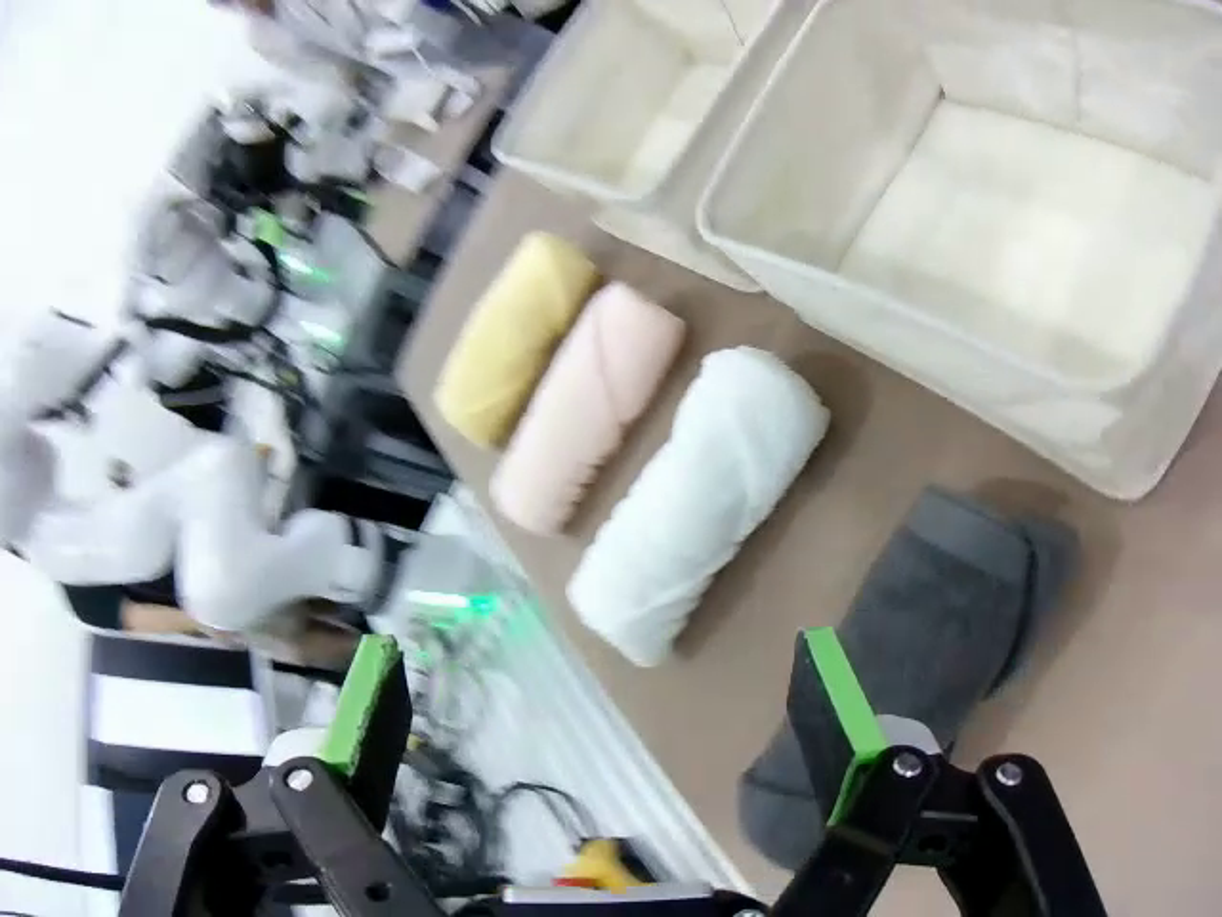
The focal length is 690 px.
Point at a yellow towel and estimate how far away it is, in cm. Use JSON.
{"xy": [506, 342], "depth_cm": 65.8}
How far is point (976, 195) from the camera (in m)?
0.388
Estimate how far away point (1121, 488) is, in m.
0.280
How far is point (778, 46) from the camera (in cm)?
38.5
